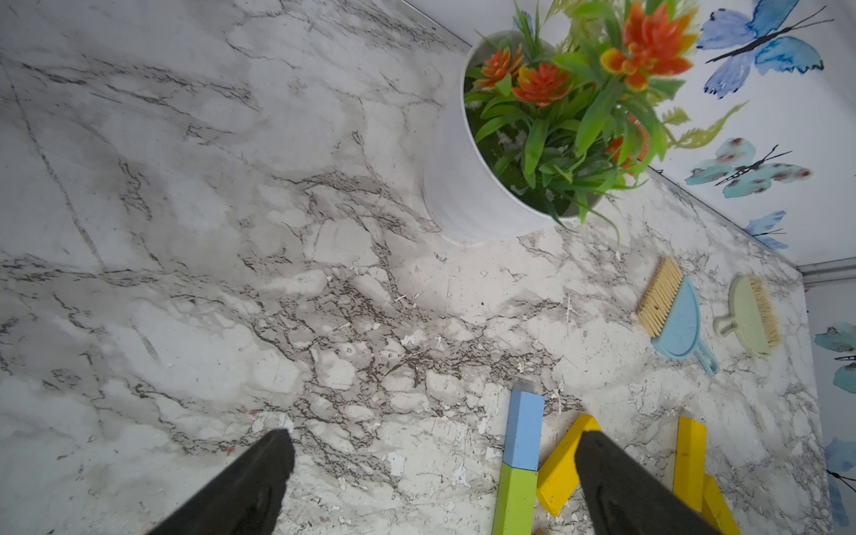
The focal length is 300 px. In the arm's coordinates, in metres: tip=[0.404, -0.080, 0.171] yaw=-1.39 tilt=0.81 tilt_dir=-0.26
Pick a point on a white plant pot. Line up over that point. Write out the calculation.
White plant pot: pixel (477, 212)
Where the gripper would land: (349, 388)
Error right in the image ≈ 0.068 m
Error up in the image ≈ 0.117 m
Image right, in the arm's axes = (cos(yaw), sin(yaw)) = (cos(-1.39), sin(-1.39)) = (0.180, -0.984)
Image up, in the arm's axes = (-sin(yaw), cos(yaw)) = (0.984, 0.180)
Move = error right × image right + error up × image up = 0.068 × (0.180, -0.984) + 0.117 × (0.984, 0.180) = (0.127, -0.046) m
New position = tip + move = (0.404, -0.080) + (0.127, -0.046) = (0.531, -0.126) m
Distance to move = √(0.127² + (-0.046)²) = 0.135 m
Lined up already (within 0.02 m)? 0.135 ≥ 0.02, so no
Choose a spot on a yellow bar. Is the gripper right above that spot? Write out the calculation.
Yellow bar: pixel (557, 474)
Where the gripper would land: (349, 388)
Error right in the image ≈ 0.191 m
Error up in the image ≈ -0.078 m
Image right, in the arm's axes = (cos(yaw), sin(yaw)) = (cos(-1.39), sin(-1.39)) = (0.180, -0.984)
Image up, in the arm's axes = (-sin(yaw), cos(yaw)) = (0.984, 0.180)
Move = error right × image right + error up × image up = 0.191 × (0.180, -0.984) + (-0.078) × (0.984, 0.180) = (-0.042, -0.202) m
New position = tip + move = (0.404, -0.080) + (-0.042, -0.202) = (0.362, -0.282) m
Distance to move = √((-0.042)² + (-0.202)²) = 0.206 m
Lined up (within 0.02 m)? 0.206 ≥ 0.02, so no
